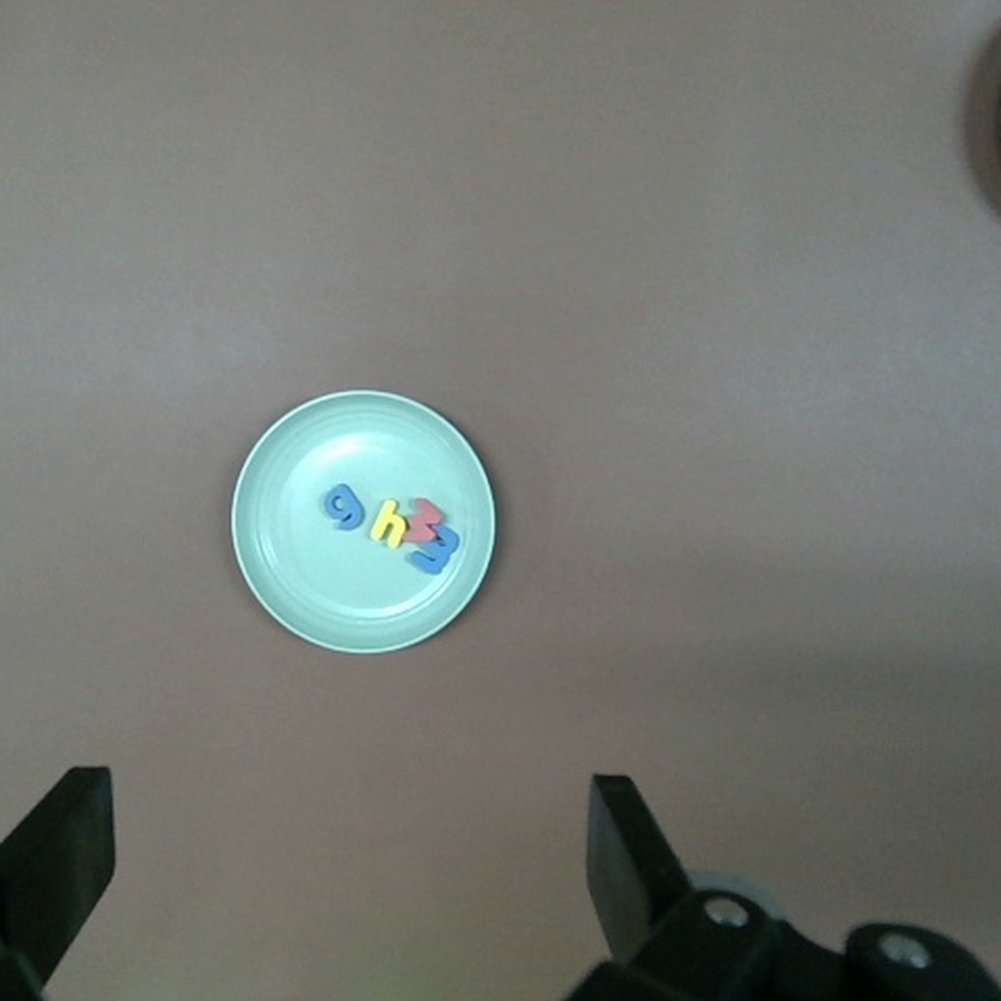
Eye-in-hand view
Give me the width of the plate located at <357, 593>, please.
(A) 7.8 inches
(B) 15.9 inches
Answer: A
